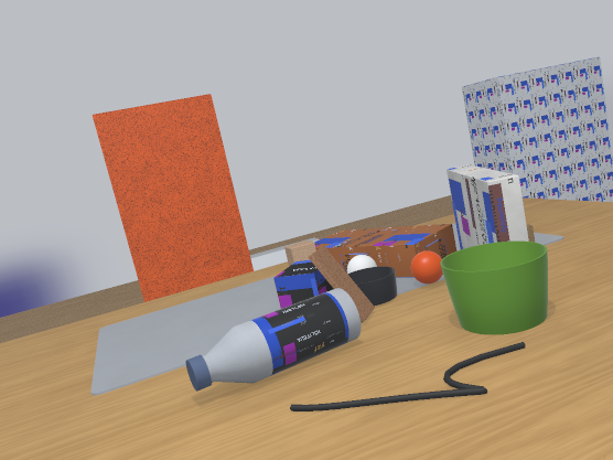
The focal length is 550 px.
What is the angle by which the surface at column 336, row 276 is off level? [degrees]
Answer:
61 deg
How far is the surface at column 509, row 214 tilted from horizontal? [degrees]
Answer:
90 deg
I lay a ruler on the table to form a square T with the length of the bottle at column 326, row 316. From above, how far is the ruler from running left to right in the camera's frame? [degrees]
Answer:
64 deg
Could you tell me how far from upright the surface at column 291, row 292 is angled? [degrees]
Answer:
0 deg
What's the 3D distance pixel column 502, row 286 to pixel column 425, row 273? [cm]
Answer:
19 centimeters
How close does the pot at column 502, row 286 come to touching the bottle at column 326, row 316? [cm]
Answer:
9 centimeters
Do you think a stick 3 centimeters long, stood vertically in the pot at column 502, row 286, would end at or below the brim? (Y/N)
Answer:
Y
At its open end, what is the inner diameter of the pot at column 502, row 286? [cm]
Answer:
10 centimeters
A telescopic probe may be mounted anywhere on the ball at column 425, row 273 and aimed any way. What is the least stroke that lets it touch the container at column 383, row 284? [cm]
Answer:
2 centimeters
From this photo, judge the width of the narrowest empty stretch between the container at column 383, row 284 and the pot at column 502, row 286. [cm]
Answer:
11 centimeters
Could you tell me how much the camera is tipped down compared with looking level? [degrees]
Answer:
9 deg
